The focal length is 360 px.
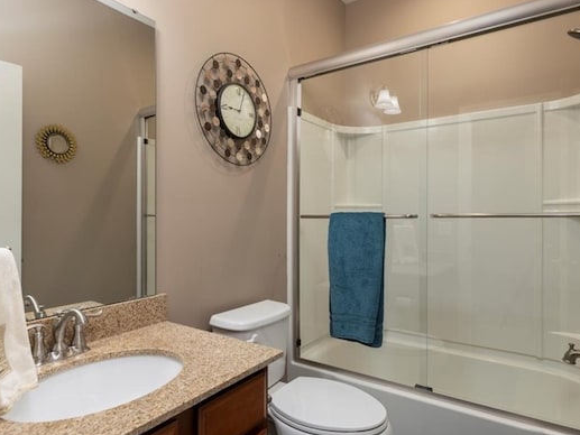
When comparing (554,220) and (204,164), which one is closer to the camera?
(204,164)

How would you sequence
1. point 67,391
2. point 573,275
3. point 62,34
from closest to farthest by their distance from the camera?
point 67,391
point 62,34
point 573,275

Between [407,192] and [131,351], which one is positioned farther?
[407,192]

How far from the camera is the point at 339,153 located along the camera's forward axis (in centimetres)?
239

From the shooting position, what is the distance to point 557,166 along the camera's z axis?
1885mm

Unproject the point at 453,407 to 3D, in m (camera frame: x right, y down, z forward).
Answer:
(0.74, 0.86, 1.60)

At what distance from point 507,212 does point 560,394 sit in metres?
0.96

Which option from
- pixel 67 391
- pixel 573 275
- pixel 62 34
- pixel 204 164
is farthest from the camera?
pixel 573 275

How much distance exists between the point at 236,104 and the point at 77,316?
1.13 m

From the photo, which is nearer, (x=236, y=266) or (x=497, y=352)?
(x=236, y=266)

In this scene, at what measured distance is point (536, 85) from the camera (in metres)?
2.00

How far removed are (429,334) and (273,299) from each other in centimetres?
101

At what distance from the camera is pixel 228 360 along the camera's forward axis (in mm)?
973

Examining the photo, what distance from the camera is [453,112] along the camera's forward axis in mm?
2169

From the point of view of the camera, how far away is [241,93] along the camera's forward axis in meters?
1.75

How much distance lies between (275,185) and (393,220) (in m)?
0.75

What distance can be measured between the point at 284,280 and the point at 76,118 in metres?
1.34

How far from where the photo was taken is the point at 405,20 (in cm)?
249

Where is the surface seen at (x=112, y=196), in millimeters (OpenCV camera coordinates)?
(-625, -73, 1260)

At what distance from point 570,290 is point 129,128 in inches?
89.1

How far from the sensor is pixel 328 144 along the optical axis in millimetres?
2341

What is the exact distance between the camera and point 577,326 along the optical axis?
1850 millimetres

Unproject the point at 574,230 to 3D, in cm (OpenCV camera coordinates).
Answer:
(150, 7, 187)
